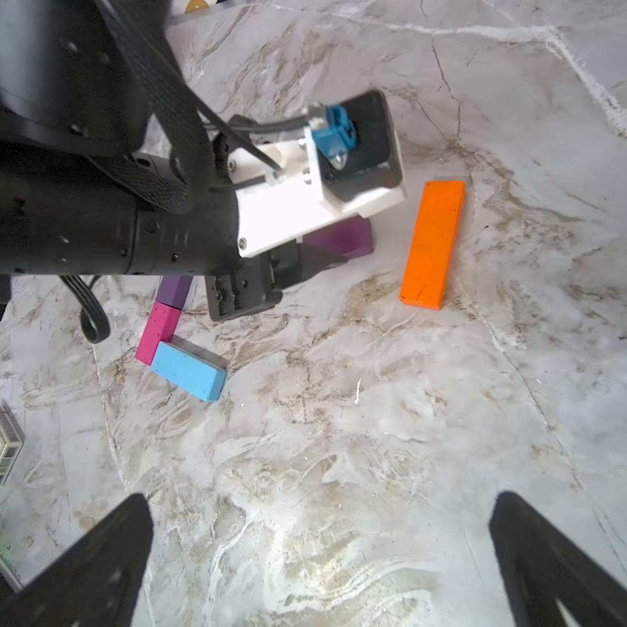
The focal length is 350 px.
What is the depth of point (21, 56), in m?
0.102
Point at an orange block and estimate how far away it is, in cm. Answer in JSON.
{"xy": [422, 290], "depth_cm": 24.8}
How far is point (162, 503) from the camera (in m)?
0.328
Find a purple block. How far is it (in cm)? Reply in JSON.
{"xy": [175, 299], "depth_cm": 36.6}
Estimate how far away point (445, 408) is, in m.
0.238
